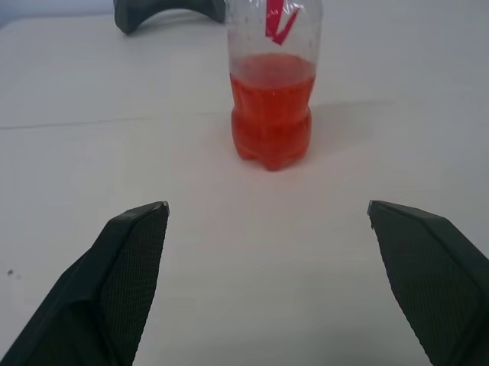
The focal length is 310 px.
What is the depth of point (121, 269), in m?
0.066
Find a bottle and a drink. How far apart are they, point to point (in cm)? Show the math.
Bottle: at (273, 34), depth ≈ 17.3 cm
Drink: at (272, 84), depth ≈ 18.8 cm
Offset across the image ≈ 2.4 cm
Depth offset = 18.8 - 17.3 = 1.5 cm
Total distance = √(offset across the image² + depth offset²) = √(2.4² + 1.5²) = 2.8 cm
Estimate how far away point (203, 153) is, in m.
0.257
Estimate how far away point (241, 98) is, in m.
0.202
